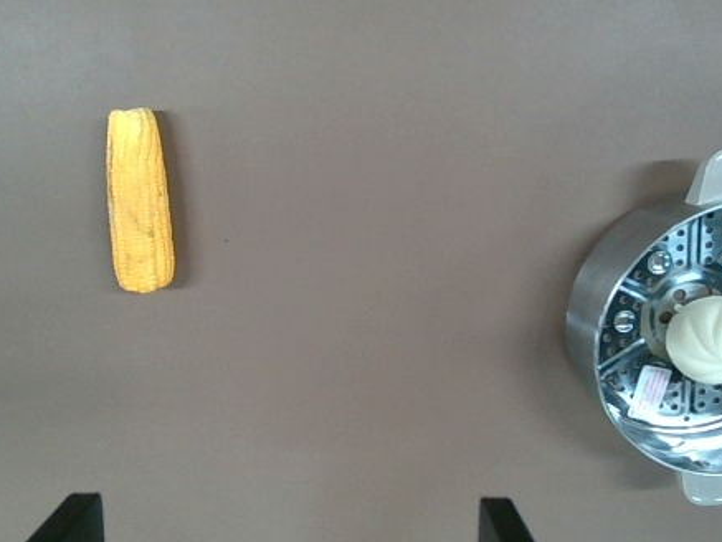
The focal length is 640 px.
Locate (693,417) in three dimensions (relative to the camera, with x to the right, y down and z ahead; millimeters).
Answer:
(315, 139, 613)

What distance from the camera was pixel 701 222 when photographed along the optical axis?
1.879 feet

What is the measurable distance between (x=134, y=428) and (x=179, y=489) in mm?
79

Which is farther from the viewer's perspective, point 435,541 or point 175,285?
point 435,541

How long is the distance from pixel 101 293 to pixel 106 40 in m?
0.225

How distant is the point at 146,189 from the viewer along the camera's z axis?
1.738ft

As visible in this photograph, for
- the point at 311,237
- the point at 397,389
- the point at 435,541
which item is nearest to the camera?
the point at 311,237

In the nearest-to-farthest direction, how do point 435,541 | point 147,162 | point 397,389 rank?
point 147,162, point 397,389, point 435,541

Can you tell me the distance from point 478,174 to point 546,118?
7.3cm

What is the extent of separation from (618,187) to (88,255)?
481mm

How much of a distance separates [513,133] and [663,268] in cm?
18.6

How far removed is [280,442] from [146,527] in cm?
17.6

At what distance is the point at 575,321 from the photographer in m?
0.565

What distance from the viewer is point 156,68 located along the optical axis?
540 millimetres

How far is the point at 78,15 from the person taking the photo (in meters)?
0.528

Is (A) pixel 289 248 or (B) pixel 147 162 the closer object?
(B) pixel 147 162

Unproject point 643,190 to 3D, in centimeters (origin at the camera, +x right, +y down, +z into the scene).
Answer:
(24.8, -7.0, 56.9)

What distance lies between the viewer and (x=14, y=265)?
58.2 cm

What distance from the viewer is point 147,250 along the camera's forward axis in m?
0.538

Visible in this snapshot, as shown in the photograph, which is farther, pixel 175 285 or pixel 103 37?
pixel 175 285

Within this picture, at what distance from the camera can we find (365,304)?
594 millimetres

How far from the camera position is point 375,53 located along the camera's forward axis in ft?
1.766

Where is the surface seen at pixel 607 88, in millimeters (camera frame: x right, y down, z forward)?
(208, -154, 547)
